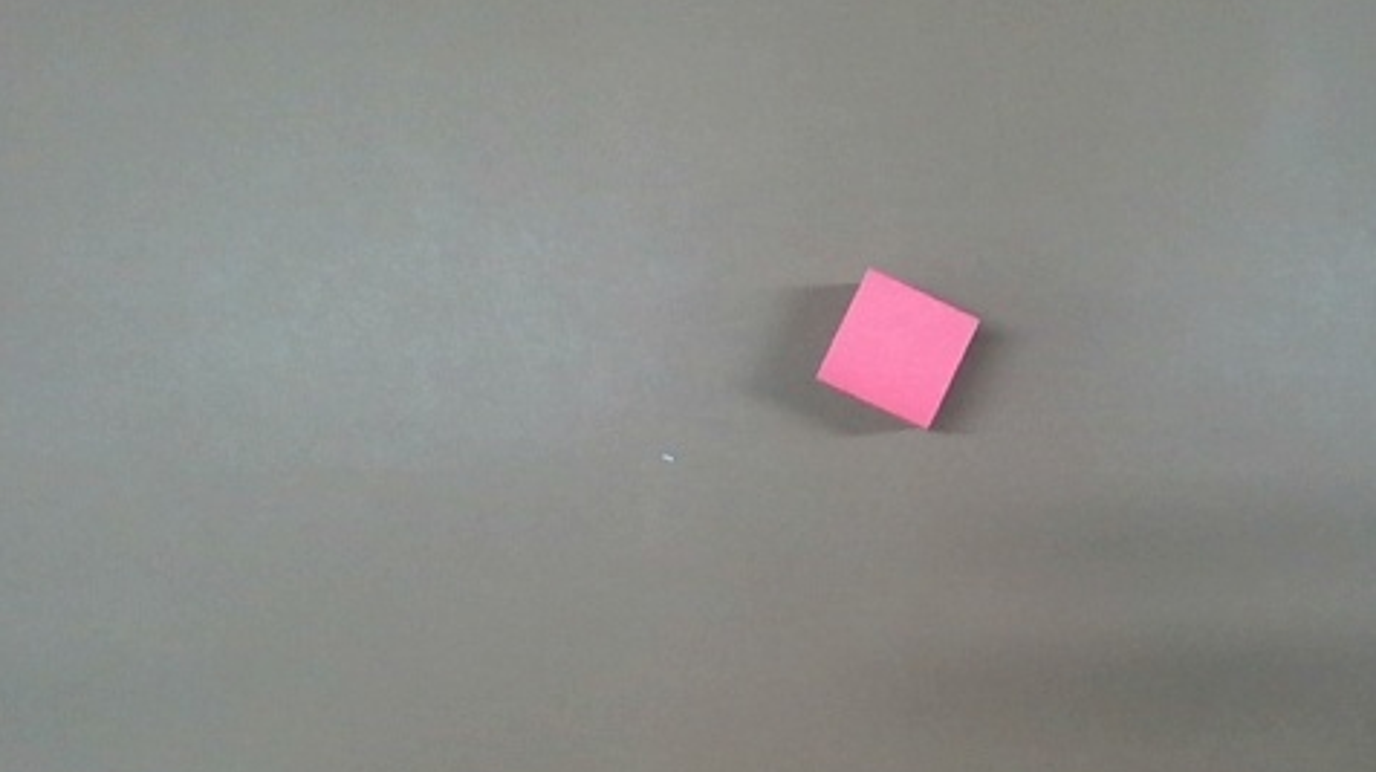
1. Should a rope on the light pink block @ (900, 342) be pulled rightwards to centre it in the frame?
no
2. If I add a logo on one half, which half keeps it off the light pink block @ (900, 342), right or left?
left
